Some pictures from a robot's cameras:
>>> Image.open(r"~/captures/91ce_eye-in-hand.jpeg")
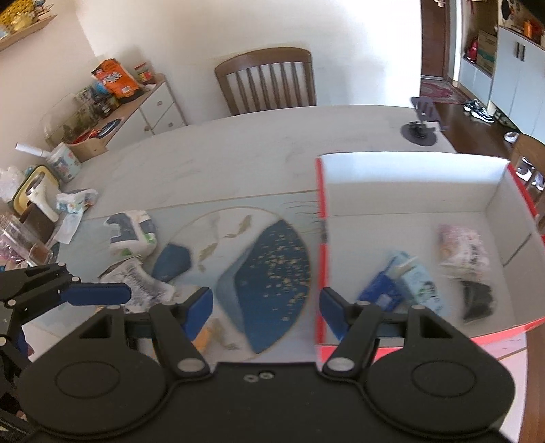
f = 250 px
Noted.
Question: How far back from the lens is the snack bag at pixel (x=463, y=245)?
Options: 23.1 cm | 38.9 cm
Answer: 23.1 cm

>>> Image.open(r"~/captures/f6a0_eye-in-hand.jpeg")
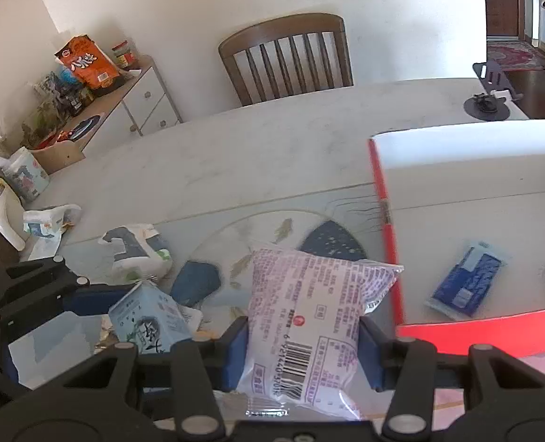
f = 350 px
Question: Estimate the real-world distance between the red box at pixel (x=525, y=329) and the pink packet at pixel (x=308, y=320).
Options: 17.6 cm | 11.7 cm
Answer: 17.6 cm

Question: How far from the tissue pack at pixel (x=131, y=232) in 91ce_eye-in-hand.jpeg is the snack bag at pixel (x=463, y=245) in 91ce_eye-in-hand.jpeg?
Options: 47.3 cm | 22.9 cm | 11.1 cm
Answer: 47.3 cm

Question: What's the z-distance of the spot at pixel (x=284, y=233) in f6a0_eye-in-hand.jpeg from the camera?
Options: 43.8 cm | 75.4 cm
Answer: 43.8 cm

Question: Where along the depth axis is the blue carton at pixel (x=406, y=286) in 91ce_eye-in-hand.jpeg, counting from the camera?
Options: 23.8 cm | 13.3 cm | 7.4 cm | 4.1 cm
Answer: 23.8 cm

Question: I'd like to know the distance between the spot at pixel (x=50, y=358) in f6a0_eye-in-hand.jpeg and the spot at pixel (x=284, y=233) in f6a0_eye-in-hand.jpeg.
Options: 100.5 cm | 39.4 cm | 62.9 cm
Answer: 39.4 cm

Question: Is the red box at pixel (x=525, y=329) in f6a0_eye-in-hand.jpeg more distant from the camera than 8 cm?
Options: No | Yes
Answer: Yes

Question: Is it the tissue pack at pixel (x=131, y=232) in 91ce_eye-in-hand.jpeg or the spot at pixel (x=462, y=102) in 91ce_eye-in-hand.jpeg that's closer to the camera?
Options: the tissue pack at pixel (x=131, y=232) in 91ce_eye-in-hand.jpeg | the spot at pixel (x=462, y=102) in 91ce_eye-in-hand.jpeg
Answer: the tissue pack at pixel (x=131, y=232) in 91ce_eye-in-hand.jpeg

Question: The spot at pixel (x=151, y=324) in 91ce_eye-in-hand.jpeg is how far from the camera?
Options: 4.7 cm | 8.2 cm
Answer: 8.2 cm

